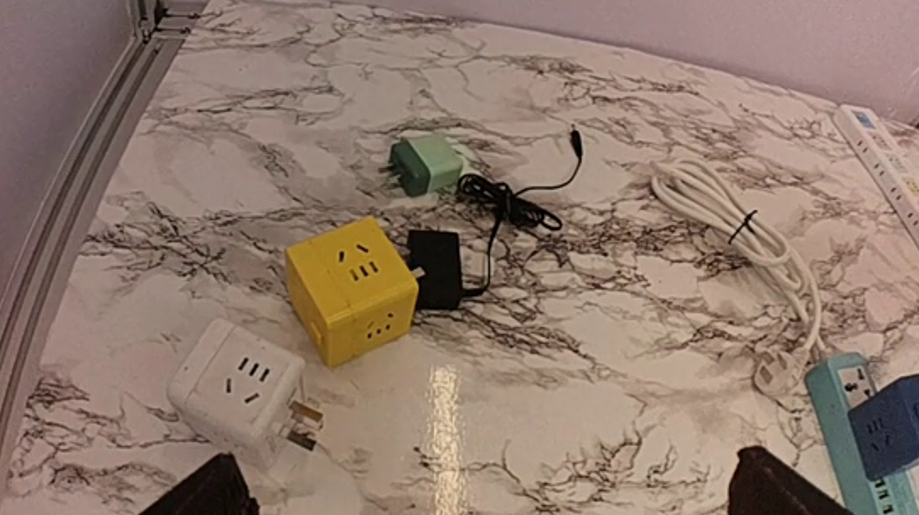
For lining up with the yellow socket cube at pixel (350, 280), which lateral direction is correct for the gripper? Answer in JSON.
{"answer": "left"}
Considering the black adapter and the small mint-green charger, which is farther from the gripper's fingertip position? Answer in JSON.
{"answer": "small mint-green charger"}
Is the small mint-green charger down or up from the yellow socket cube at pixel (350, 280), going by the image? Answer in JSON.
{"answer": "up"}
